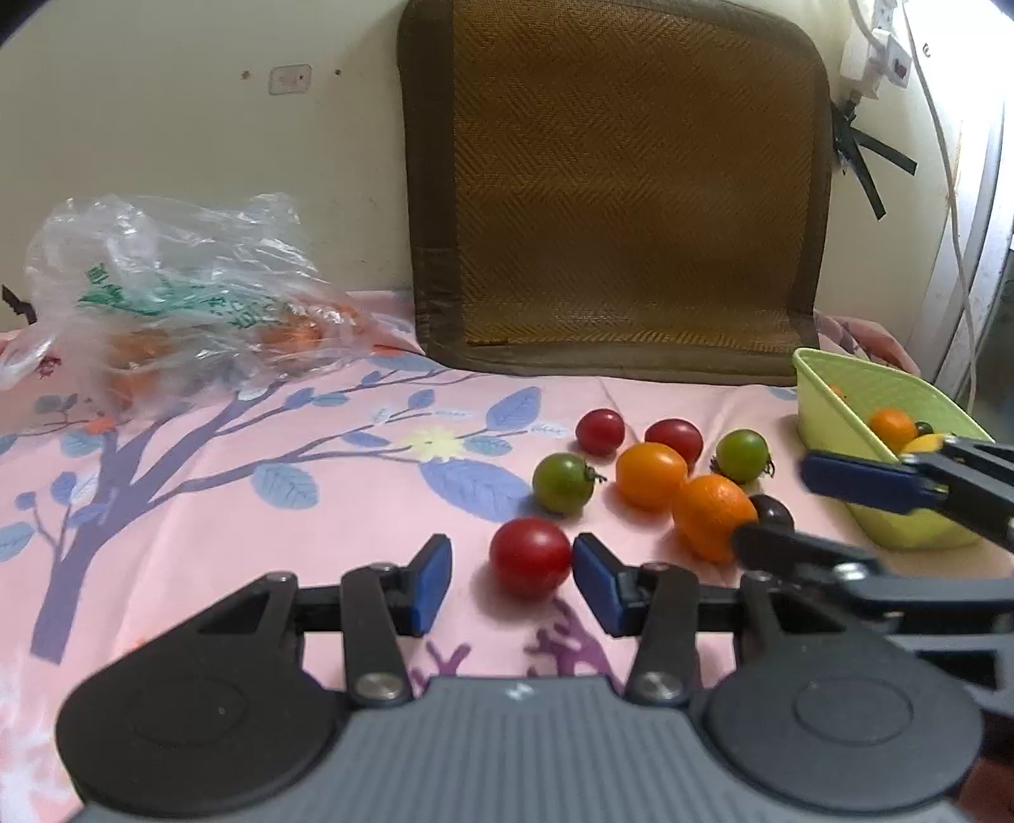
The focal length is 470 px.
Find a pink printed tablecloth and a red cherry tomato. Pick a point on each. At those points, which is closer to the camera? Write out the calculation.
Pink printed tablecloth: at (253, 506), depth: about 18.8 cm
Red cherry tomato: at (530, 558), depth: about 15.7 cm
Comparison: 15.7 < 18.8
Answer: red cherry tomato
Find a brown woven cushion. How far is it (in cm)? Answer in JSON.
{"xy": [622, 189], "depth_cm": 33.0}
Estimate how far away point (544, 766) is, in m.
0.045
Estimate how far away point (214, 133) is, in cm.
25.9
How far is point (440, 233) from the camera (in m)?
0.340
